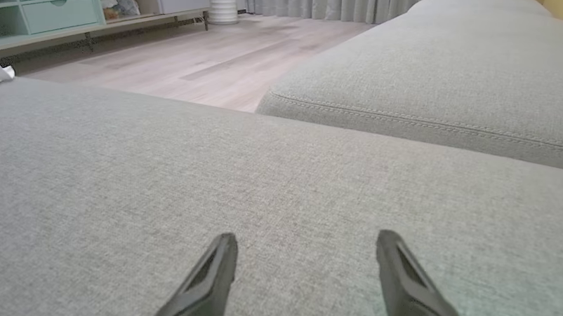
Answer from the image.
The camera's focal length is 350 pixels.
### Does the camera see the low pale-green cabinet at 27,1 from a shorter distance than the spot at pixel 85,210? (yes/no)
No

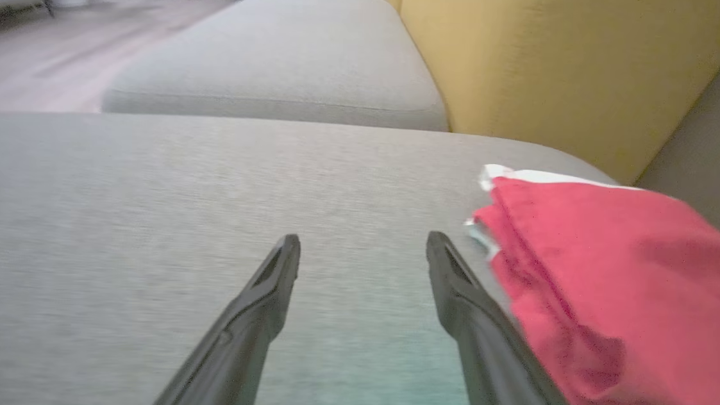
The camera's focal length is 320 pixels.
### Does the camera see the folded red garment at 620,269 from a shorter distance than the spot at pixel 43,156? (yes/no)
Yes

